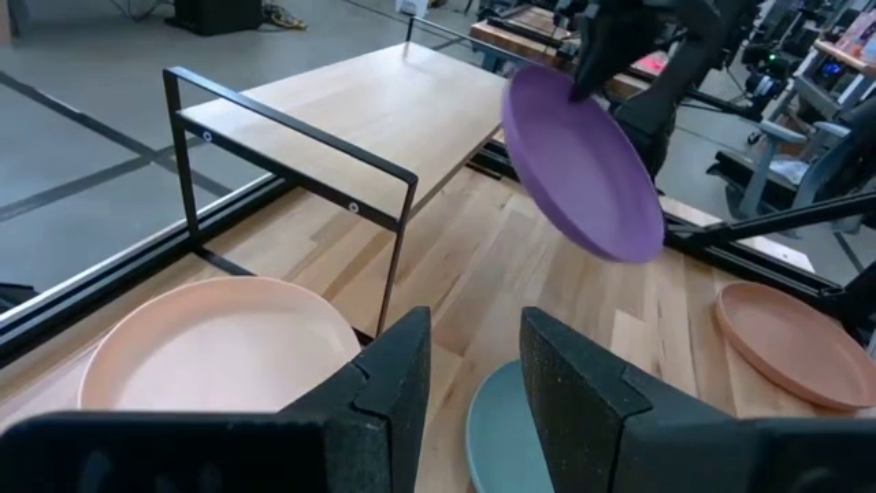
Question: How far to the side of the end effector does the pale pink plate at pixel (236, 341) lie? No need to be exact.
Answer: 7 inches to the left.

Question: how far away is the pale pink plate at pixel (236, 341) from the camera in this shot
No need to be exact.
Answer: 14 inches.

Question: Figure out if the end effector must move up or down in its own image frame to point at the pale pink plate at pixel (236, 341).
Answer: Down.

